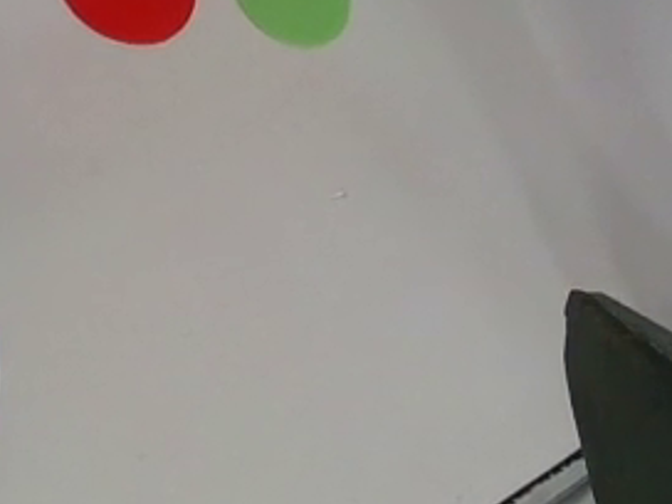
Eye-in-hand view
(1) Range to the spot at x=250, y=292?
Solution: 46.5 cm.
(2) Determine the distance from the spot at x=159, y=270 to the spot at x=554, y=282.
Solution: 24.1 cm.
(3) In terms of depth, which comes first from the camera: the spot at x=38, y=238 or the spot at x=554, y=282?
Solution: The spot at x=38, y=238.
